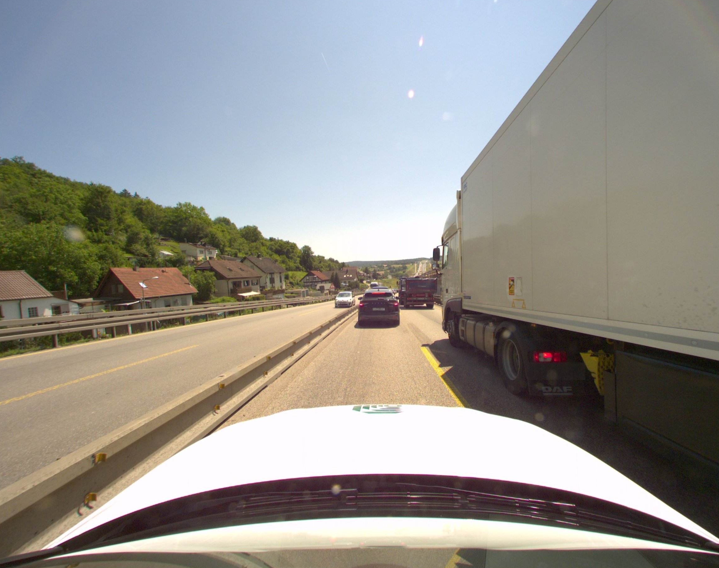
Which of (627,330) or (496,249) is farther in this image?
(496,249)

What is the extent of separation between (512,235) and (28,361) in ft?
34.6

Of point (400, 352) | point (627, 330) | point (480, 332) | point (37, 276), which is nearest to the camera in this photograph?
point (627, 330)

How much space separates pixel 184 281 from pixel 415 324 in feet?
172

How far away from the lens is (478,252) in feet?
18.0

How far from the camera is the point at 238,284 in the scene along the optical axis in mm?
64454

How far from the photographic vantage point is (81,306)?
3889 cm

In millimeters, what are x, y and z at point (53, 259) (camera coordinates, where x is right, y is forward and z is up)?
(-41358, 43366, 3241)

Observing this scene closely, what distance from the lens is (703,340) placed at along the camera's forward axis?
1.75m

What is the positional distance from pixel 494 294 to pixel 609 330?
7.62ft

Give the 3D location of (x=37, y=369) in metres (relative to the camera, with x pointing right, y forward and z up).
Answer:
(-6.65, 6.59, -1.76)

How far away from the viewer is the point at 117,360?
7157 millimetres

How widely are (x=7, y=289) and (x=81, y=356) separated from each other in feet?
129

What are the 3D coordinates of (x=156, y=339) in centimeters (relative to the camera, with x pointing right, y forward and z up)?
(-684, 1058, -186)

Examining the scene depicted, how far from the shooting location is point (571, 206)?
287cm

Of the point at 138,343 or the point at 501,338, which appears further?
the point at 138,343

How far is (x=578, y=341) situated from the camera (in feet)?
11.6

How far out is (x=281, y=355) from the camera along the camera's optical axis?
6060 mm

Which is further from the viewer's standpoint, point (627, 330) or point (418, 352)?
point (418, 352)

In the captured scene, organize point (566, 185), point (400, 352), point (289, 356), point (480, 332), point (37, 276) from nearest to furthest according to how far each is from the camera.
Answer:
1. point (566, 185)
2. point (480, 332)
3. point (289, 356)
4. point (400, 352)
5. point (37, 276)

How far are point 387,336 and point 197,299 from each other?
57158 mm

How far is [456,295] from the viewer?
736cm

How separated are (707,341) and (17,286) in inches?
1990
